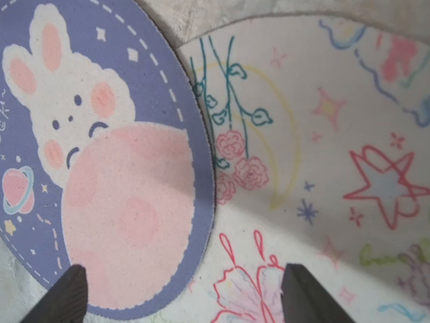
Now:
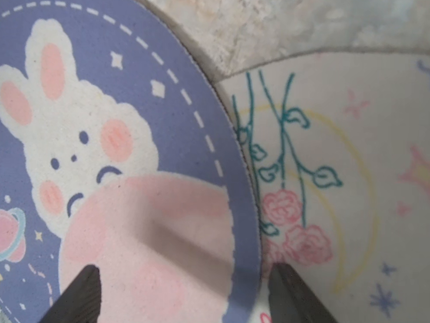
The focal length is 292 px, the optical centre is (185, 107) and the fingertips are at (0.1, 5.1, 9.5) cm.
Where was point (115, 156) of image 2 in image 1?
[102, 113]
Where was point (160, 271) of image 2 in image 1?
[140, 204]
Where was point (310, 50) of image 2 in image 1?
[244, 17]
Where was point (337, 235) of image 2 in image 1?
[271, 163]
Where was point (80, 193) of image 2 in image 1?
[76, 147]
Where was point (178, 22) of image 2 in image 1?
[147, 0]
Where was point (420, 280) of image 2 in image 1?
[331, 192]
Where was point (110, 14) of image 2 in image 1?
out of view
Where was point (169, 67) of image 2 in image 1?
[140, 37]
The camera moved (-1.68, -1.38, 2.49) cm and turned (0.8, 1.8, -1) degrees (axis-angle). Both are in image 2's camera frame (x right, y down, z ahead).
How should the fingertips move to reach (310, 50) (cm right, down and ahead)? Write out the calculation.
Same point in image 1: (244, 17)
Lens distortion: small
With the camera's turn undone = (244, 17) rotated by (-0.8, -1.8, 1) degrees = (236, 23)
Parallax in x = 236 - 310 = -74 px
Pixels from centre = 236 - 185 = 51 px
Depth = (focal length * move right - pixels from centre * move ahead) / parallax = (292 * (-1.68) - 51 * 2.49) / (-74) = (-490.56 - 126.99) / (-74) = -617.55 / (-74) = 8.3 cm
Right of the camera = (x - centre x) * depth / focal length = (310 - 185) * 8.3 / 292 = 3.6 cm
Down from the camera = (y - centre y) * depth / focal length = (50 - 107) * 8.3 / 292 = -1.6 cm
From the fingertips = (right, down, depth) - fingertips = (3.6, -1.6, 8.3) - (0.1, 5.1, 9.5) = (3.5, -6.7, -1.2) cm
Would closing now pinch that exact spot? no
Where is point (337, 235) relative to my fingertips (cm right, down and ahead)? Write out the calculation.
Same point in image 1: (271, 163)
Lens distortion: small
With the camera's turn undone = (271, 163) rotated by (-0.8, -1.8, 1) degrees = (260, 168)
Parallax in x = 260 - 337 = -77 px
Pixels from centre = 260 - 185 = 75 px
Depth = (focal length * move right - pixels from centre * move ahead) / parallax = (292 * (-1.68) - 75 * 2.49) / (-77) = (-490.56 - 186.75) / (-77) = -677.31 / (-77) = 8.8 cm
Right of the camera: about 4.6 cm
Down from the camera: about 3.6 cm
From the fingertips = (right, down, depth) - fingertips = (4.6, 3.6, 8.8) - (0.1, 5.1, 9.5) = (4.5, -1.5, -0.7) cm
Would closing now pinch that exact spot? maybe
